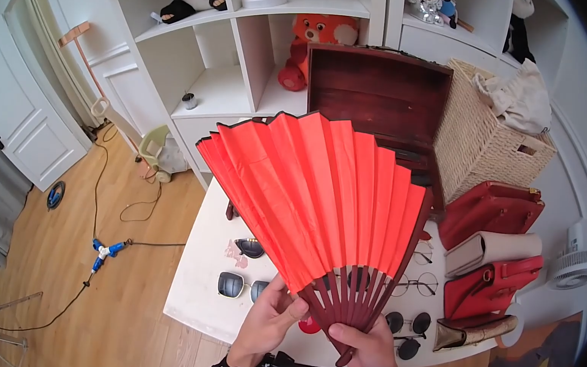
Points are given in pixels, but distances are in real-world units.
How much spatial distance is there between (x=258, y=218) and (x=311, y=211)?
0.061m

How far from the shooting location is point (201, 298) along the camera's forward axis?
0.415m

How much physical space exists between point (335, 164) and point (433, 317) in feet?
1.332

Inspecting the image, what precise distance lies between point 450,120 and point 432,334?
0.519m

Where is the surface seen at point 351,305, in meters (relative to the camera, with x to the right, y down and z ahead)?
(0.073, 0.145, 0.247)

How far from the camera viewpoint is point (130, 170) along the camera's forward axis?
1.567 m

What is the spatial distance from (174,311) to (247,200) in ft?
1.214

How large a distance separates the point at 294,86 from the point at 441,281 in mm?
726

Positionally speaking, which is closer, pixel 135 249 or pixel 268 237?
pixel 268 237

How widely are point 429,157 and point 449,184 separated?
0.360ft

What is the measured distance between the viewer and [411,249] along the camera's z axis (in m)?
0.310

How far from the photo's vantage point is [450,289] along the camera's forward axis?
0.382 meters

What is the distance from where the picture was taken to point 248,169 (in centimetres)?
23.7

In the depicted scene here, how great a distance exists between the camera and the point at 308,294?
0.231 meters

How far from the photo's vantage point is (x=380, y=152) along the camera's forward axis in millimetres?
358

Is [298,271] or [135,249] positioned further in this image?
[135,249]

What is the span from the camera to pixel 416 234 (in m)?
0.326

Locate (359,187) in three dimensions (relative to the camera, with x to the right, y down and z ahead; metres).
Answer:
(0.090, 0.005, 0.308)

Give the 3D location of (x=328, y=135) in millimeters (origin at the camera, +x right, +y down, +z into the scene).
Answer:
(46, -62, 294)

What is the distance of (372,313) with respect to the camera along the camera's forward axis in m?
0.251
